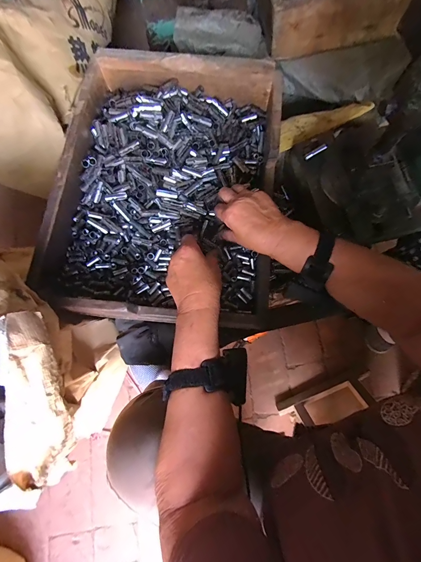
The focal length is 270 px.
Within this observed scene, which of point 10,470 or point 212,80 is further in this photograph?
point 212,80

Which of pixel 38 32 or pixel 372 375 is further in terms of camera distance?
pixel 372 375

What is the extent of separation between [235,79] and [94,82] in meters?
0.245

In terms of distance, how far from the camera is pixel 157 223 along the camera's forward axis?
488 millimetres

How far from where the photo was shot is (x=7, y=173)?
68.5cm

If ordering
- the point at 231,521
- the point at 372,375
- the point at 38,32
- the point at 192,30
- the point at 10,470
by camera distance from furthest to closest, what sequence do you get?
the point at 372,375
the point at 38,32
the point at 192,30
the point at 10,470
the point at 231,521

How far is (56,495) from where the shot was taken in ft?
2.346

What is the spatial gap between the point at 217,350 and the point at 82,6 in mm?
869

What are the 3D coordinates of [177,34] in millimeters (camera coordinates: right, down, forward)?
(-64, -483, 537)

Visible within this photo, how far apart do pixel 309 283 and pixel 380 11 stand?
548 mm

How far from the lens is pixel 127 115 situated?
18.32 inches

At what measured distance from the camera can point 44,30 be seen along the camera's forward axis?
60.5 centimetres

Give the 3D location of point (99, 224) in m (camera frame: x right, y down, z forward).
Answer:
(-0.189, -0.097, 0.468)

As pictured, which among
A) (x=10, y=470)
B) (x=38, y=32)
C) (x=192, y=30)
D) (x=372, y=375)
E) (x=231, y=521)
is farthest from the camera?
(x=372, y=375)

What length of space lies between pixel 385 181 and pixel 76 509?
3.376 ft

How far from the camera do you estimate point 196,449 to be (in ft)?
0.923

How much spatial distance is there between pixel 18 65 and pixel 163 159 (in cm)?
41.5

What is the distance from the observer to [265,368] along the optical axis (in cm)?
79.8

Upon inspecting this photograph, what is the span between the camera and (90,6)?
669mm

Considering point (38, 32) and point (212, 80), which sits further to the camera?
point (38, 32)

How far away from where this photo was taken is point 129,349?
18.20 inches

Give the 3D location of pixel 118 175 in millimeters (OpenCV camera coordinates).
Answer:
(-161, -185, 479)

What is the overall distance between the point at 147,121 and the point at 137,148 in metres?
0.053
